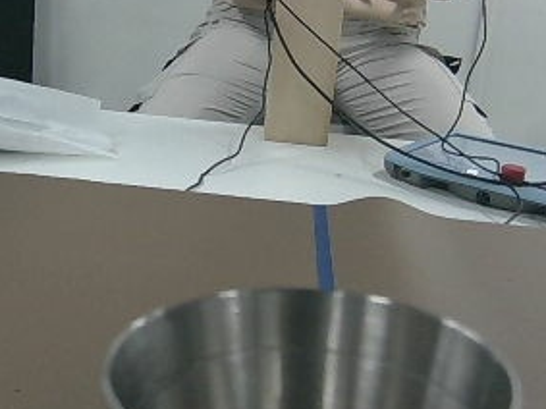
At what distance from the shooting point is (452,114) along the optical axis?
1505 millimetres

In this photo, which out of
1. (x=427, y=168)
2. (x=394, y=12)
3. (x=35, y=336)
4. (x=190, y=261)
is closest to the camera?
(x=35, y=336)

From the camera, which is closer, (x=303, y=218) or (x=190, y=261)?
(x=190, y=261)

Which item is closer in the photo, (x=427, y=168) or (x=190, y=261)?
(x=190, y=261)

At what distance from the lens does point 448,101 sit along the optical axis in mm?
1549

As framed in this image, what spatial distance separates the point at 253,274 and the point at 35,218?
16.3cm

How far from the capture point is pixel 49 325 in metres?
0.46

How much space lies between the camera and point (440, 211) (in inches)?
42.02

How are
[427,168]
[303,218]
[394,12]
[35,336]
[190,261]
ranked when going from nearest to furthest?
[35,336], [190,261], [303,218], [427,168], [394,12]

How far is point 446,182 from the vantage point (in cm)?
112.0

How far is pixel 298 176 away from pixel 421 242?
516 mm

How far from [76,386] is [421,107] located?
1194 millimetres

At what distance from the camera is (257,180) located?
1.11 m

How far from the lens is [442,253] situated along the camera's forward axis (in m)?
0.63

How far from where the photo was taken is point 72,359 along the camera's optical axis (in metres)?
0.43

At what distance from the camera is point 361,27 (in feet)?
5.55

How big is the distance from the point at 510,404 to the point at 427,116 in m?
1.30

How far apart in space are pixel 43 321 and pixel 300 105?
0.85 m

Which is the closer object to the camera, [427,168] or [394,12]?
[427,168]

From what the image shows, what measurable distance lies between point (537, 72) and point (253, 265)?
88.06 inches

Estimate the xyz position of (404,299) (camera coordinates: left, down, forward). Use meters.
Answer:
(-0.078, 0.057, 0.543)

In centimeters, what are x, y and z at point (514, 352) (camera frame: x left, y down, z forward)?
(-12.9, 7.9, 49.3)

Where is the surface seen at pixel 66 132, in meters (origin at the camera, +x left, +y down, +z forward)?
(0.266, -0.093, 1.139)
